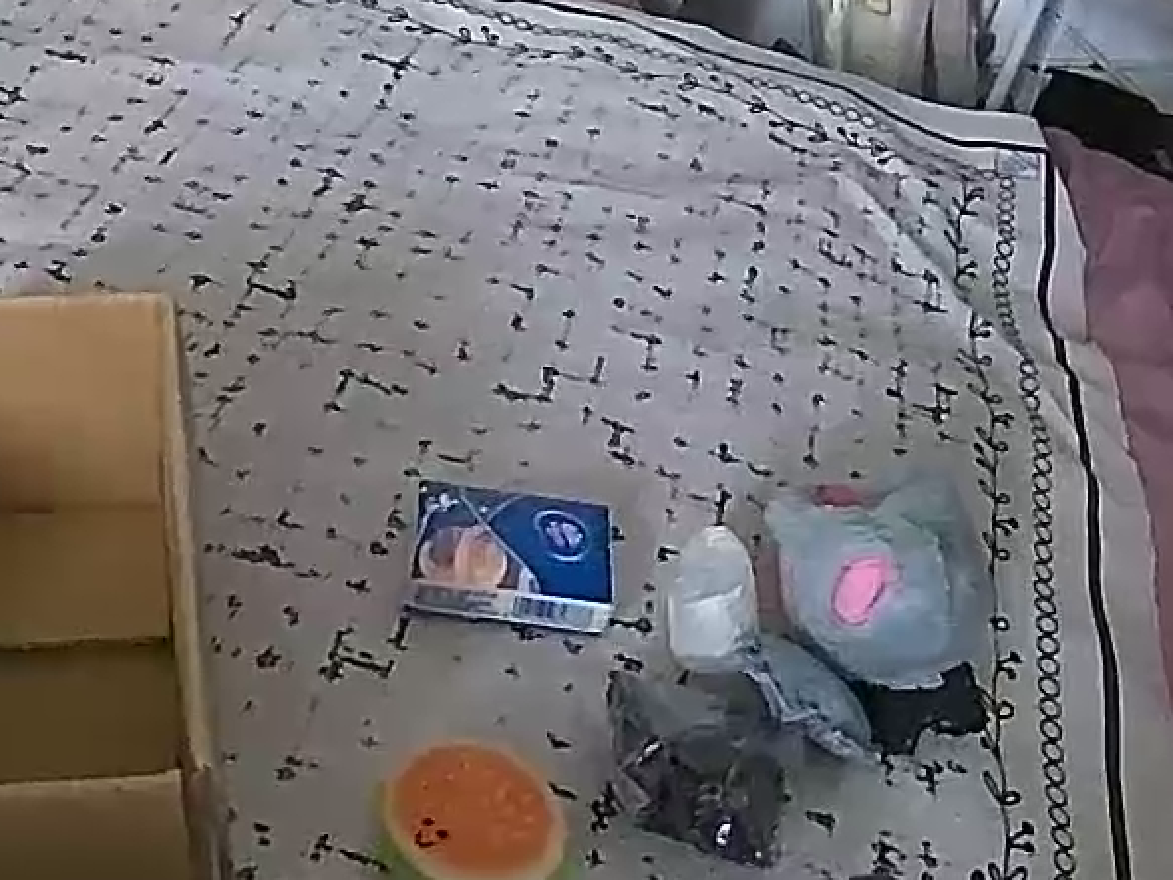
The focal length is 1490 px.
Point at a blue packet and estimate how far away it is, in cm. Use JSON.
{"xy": [509, 557], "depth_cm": 49.9}
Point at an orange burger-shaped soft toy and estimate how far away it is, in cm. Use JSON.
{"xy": [470, 835], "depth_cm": 40.6}
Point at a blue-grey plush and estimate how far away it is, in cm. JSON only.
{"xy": [877, 577], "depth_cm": 46.2}
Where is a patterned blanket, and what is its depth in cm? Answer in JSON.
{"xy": [390, 209], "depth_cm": 68.8}
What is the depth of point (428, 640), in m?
0.496
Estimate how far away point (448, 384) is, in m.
0.590
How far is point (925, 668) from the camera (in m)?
0.479
